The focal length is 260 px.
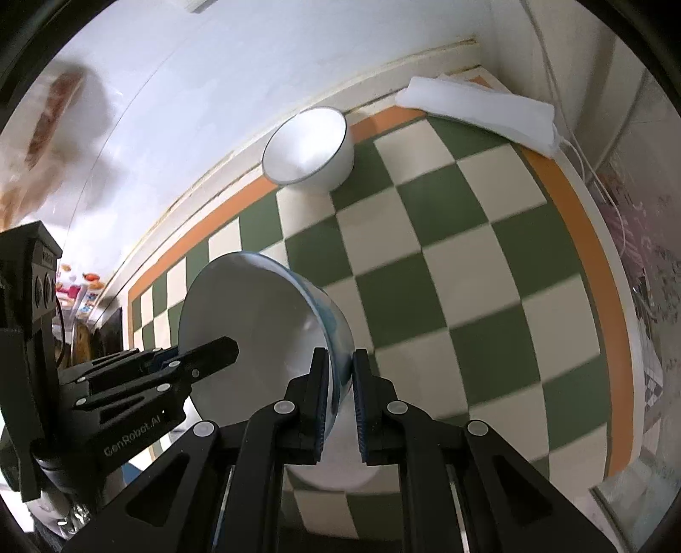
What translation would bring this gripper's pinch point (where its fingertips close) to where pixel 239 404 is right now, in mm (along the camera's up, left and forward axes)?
(-43, 70, 31)

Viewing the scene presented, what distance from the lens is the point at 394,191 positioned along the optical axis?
26.6cm

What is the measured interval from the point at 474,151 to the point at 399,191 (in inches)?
3.96

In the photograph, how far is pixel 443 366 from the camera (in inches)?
8.66

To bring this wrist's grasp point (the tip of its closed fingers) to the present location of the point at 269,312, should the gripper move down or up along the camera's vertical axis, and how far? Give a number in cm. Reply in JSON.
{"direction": "up", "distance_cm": 2.1}

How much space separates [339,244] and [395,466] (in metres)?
0.244

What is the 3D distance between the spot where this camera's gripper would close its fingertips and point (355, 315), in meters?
0.136

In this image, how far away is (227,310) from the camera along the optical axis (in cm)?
15.9

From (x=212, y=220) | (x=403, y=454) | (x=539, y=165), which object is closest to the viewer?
(x=403, y=454)

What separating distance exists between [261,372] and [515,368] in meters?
0.213

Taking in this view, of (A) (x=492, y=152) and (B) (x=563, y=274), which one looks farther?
(A) (x=492, y=152)

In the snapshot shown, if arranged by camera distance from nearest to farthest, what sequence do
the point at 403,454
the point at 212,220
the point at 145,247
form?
the point at 403,454 → the point at 212,220 → the point at 145,247

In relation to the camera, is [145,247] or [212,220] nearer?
[212,220]

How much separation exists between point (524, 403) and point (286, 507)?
31.5 centimetres

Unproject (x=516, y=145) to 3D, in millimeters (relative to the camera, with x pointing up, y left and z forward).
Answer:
(159, -195, 211)

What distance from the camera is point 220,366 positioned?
147mm

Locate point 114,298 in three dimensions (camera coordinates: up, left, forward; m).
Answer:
(-0.030, 0.704, 0.607)

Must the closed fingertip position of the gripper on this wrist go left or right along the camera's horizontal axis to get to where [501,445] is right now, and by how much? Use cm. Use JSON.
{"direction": "right", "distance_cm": 4.4}

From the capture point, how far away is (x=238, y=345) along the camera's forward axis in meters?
0.170

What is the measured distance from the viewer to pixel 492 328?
206 millimetres

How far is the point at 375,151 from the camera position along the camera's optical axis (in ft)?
0.933

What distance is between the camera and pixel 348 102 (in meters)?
0.298

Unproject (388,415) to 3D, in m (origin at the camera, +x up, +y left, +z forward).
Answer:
(-0.038, -0.015, 0.072)

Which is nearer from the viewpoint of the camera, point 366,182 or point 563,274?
point 563,274

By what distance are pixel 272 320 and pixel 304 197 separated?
0.659 feet

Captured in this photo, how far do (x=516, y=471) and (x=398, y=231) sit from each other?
0.239m

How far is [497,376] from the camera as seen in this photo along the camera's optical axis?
0.196 m
